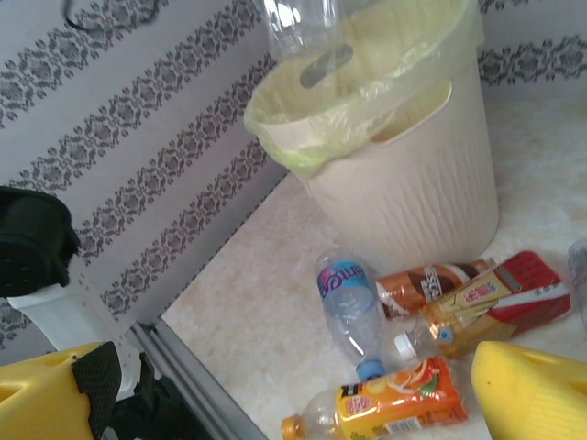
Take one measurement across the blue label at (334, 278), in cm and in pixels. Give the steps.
True span ≈ 6.8 cm
Opposite edges: (317, 283), (364, 272)
Span in the image = √((364 − 317)² + (283 − 272)²) = 48 px
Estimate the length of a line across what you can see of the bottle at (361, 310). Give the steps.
True span ≈ 7.2 cm
Opposite edges: (327, 320), (380, 306)
Span in the image = √((380 − 327)² + (320 − 306)²) = 55 px
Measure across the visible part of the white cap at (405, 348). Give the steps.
True span ≈ 2.9 cm
Opposite edges: (399, 334), (410, 359)
Span in the image = √((410 − 399)² + (359 − 334)²) = 27 px
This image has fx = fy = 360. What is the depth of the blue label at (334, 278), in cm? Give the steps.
Depth = focal length × true span ÷ span in the image = 360 × 6.8 ÷ 48 = 51.0 cm
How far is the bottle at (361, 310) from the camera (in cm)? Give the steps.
Depth = focal length × true span ÷ span in the image = 360 × 7.2 ÷ 55 = 47.1 cm
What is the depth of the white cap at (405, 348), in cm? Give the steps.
Depth = focal length × true span ÷ span in the image = 360 × 2.9 ÷ 27 = 38.7 cm
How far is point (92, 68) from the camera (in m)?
0.662
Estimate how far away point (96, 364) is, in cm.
8.5
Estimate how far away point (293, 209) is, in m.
0.790
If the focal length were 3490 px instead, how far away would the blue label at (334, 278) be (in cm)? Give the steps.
Depth = focal length × true span ÷ span in the image = 3490 × 6.8 ÷ 48 = 494.4 cm
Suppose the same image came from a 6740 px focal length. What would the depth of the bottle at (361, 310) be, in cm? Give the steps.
Depth = focal length × true span ÷ span in the image = 6740 × 7.2 ÷ 55 = 882.3 cm
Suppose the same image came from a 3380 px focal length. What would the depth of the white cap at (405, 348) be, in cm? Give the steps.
Depth = focal length × true span ÷ span in the image = 3380 × 2.9 ÷ 27 = 363.0 cm
